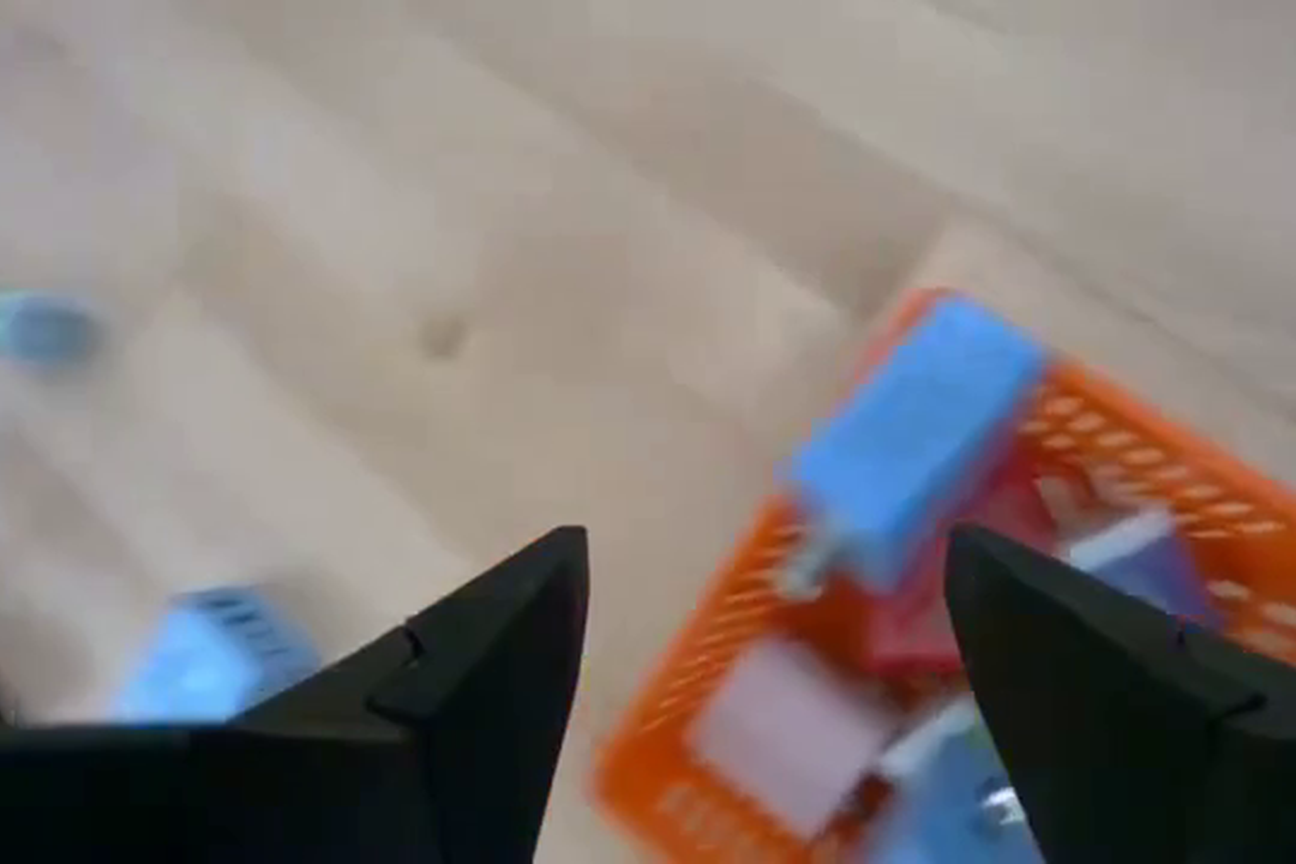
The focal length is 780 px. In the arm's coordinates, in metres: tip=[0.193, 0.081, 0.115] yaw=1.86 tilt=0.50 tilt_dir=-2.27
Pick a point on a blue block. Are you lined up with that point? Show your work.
Blue block: at (915, 433)
Going straight down, the gripper lands at: (832, 530)
Gap right in the picture ≈ 0.018 m
Gap up in the picture ≈ 0.021 m
Picture right, in the arm's axes = (cos(yaw), sin(yaw)) = (cos(1.86), sin(1.86)) = (-0.285, 0.958)
Picture up, in the arm's axes = (-sin(yaw), cos(yaw)) = (-0.958, -0.285)
Move = gap right * picture right + gap up * picture up = 0.018 * (-0.285, 0.958) + 0.021 * (-0.958, -0.285) = (-0.025, 0.011) m
Goal = tip + move = (0.193, 0.081) + (-0.025, 0.011) = (0.168, 0.092) m
Distance to move = sqrt((-0.025)^2 + 0.011^2) = 0.027 m
Lined up (within 0.02 m)? 0.027 >= 0.02, so no
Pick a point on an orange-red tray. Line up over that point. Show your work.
Orange-red tray: at (1237, 519)
Going straight down, the gripper lands at: (832, 530)
Gap right in the picture ≈ 0.087 m
Gap up in the picture ≈ 0.001 m
Picture right, in the arm's axes = (cos(yaw), sin(yaw)) = (cos(1.86), sin(1.86)) = (-0.285, 0.958)
Picture up, in the arm's axes = (-sin(yaw), cos(yaw)) = (-0.958, -0.285)
Move = gap right * picture right + gap up * picture up = 0.087 * (-0.285, 0.958) + 0.001 * (-0.958, -0.285) = (-0.026, 0.083) m
Goal = tip + move = (0.193, 0.081) + (-0.026, 0.083) = (0.167, 0.164) m
Distance to move = sqrt((-0.026)^2 + 0.083^2) = 0.087 m
Already lined up (within 0.02 m)? 0.087 >= 0.02, so no
